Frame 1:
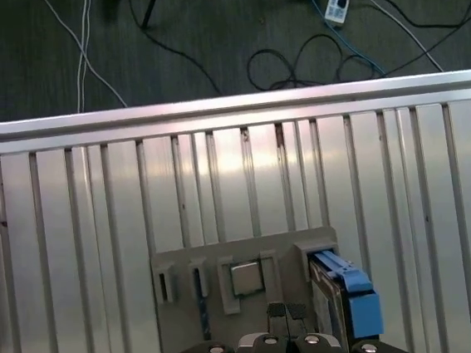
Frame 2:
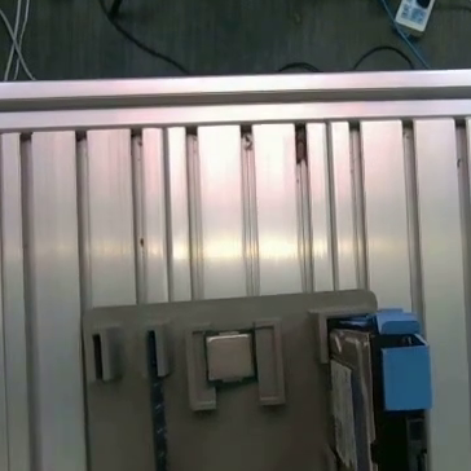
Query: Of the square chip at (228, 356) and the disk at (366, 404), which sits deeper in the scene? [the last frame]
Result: The square chip is farther.
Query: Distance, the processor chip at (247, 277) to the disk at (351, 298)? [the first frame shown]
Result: Estimated: 0.159 meters.
